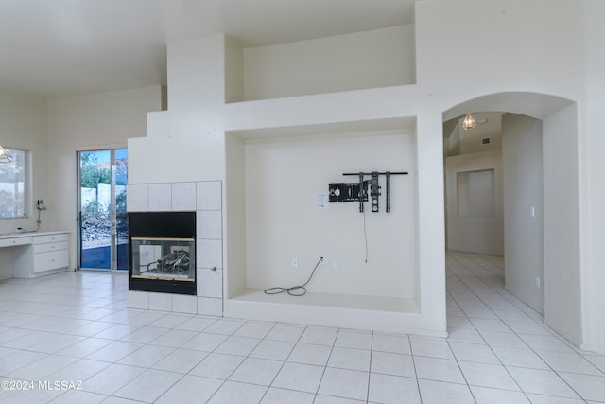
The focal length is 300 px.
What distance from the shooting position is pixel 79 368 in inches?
95.3

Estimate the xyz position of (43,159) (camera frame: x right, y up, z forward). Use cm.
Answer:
(-515, 84, 594)

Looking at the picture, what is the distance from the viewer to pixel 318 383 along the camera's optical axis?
2197 mm

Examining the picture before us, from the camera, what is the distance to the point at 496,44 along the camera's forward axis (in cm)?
281

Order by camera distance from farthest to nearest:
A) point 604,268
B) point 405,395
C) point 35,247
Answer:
point 35,247 → point 604,268 → point 405,395

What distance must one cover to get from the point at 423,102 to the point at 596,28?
4.74 ft

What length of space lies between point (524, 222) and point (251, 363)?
3.60 metres

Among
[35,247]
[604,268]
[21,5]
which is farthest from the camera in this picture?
[35,247]

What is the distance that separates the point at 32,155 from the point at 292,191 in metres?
5.46

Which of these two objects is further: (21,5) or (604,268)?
(21,5)

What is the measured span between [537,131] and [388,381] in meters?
3.22

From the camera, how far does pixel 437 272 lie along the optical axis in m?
2.94

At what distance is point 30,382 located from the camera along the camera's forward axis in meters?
2.23

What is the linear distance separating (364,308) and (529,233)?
2278 millimetres

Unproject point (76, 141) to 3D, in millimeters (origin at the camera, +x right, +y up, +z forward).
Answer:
(-4440, 1186, 5871)

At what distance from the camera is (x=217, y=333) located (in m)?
3.08

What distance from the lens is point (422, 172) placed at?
2.97 m

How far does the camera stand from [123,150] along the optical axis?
5.76 meters

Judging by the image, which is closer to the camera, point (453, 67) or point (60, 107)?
point (453, 67)

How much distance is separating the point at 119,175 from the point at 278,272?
4.00m

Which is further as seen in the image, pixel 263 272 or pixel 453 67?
pixel 263 272

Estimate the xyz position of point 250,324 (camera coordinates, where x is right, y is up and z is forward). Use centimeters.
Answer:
(-58, -135, 331)

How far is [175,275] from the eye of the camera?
373 centimetres
